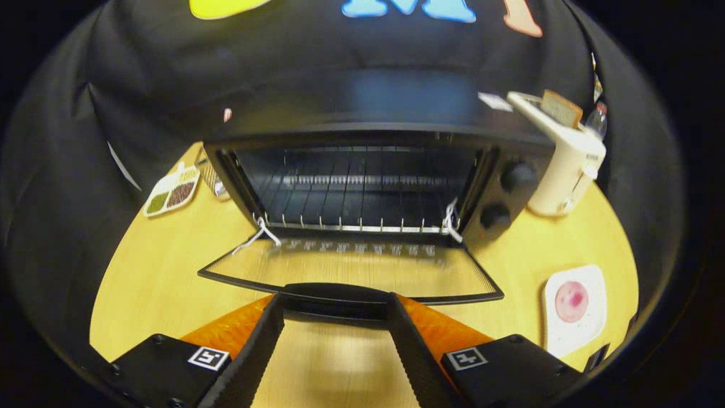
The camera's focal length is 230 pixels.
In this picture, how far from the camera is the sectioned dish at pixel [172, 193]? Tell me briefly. 0.388 m, roughly.
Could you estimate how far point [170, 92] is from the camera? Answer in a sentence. Its depth is about 0.421 m.
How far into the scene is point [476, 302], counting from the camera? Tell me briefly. Maybe 0.245 m.
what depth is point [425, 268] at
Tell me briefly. 0.291 m or so.
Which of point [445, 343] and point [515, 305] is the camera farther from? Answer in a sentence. That would be point [515, 305].
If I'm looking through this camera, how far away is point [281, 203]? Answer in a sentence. I'd say 0.319 m.
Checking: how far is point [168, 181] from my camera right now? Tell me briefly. Estimated at 0.421 m.
